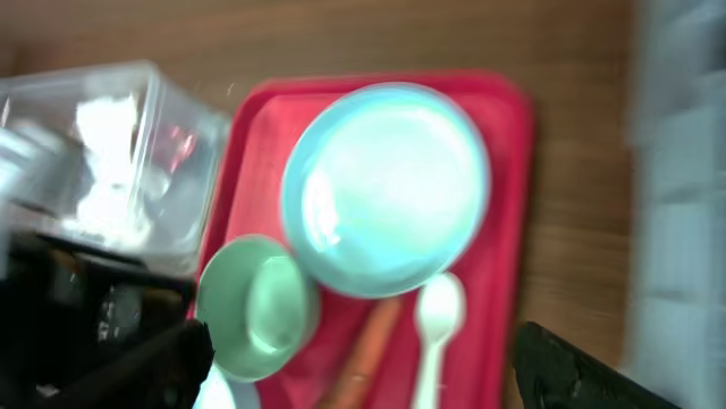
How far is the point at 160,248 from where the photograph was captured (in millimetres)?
372

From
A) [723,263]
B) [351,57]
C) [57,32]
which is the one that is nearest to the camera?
[723,263]

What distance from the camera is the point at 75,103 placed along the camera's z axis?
0.477 meters

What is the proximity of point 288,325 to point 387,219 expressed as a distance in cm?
13.6

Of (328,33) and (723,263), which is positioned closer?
(723,263)

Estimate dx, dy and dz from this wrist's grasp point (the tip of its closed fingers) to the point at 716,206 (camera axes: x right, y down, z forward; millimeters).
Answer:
(167, -34, 76)

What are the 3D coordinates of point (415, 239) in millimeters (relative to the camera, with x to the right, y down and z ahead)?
(47, 30, 309)

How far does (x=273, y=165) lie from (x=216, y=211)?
0.262 ft

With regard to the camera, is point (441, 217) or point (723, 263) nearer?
point (723, 263)

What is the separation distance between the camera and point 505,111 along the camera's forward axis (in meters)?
0.301

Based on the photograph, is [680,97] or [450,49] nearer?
[680,97]

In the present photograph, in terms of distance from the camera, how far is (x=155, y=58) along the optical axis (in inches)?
20.34

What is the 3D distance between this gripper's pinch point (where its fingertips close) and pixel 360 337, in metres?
0.217

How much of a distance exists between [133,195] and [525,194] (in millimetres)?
329

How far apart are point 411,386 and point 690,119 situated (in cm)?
25.2

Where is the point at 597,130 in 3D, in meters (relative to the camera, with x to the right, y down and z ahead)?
(0.181, -0.056, 0.278)

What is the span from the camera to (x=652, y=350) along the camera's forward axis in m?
0.203

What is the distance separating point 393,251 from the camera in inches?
12.40

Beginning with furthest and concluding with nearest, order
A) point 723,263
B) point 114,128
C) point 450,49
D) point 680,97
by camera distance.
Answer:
point 114,128
point 450,49
point 680,97
point 723,263

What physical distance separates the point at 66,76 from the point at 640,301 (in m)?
0.575

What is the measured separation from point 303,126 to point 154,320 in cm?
26.0

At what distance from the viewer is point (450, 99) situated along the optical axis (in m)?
0.325

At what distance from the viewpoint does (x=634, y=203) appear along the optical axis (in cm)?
25.8

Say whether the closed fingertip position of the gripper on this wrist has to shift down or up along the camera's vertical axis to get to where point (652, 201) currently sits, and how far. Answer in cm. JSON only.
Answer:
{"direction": "up", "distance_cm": 3.6}

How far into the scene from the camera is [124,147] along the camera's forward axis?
1.401 ft

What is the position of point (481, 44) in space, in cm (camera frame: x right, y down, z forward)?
(11.0, -14.2, 32.8)

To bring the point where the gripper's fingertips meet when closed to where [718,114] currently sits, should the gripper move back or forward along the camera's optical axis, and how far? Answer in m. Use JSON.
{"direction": "forward", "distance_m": 0.073}
